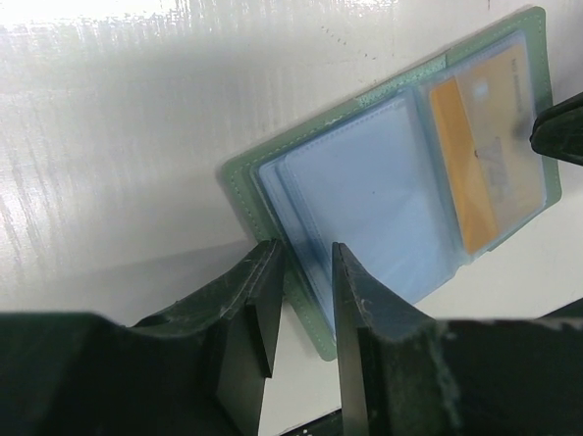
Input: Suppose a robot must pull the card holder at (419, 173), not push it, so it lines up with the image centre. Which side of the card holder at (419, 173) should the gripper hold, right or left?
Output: left
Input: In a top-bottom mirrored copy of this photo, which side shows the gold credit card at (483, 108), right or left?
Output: right
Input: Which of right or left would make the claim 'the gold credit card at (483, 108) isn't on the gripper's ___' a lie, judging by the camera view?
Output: right
